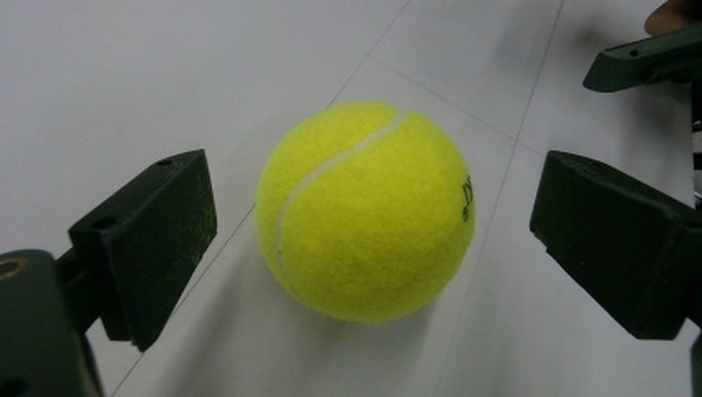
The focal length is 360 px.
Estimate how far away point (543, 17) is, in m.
0.253
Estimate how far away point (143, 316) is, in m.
0.065
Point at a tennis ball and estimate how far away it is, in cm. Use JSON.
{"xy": [366, 207], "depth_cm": 8.1}
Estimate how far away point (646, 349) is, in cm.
15.2
